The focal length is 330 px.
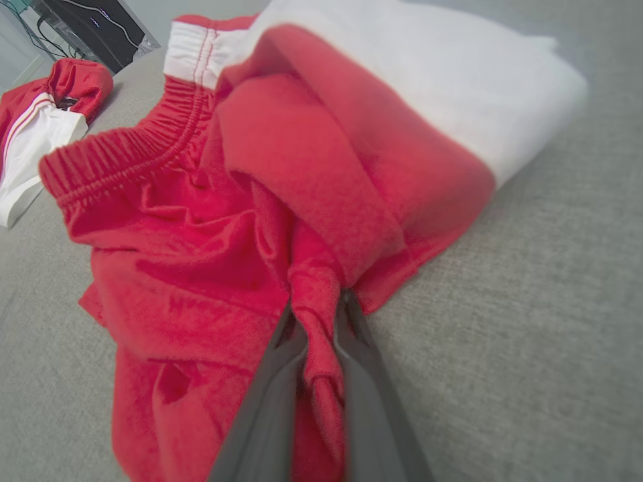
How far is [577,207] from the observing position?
88 millimetres

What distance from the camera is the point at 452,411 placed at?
0.247 ft

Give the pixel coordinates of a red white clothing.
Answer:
(16, 154)

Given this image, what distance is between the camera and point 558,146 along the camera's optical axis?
0.101m

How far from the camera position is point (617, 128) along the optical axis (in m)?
0.096

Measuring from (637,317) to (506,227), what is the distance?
0.117 feet

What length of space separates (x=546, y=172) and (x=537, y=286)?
3.7 cm

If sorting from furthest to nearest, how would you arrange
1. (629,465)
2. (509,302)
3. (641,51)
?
(641,51) > (509,302) > (629,465)

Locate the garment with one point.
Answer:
(211, 268)

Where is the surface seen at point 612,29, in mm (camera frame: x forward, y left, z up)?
(120, -104, 76)

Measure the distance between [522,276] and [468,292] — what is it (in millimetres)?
14

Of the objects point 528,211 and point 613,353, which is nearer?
point 613,353

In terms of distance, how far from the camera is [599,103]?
0.103 meters

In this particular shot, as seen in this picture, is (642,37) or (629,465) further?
(642,37)

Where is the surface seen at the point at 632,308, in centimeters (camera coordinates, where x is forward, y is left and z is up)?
(7.0, -6.7, -1.5)

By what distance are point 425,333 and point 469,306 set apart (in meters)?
0.013

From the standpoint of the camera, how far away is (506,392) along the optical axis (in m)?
0.072

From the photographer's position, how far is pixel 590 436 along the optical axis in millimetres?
61

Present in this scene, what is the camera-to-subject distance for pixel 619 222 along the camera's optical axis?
0.265 feet
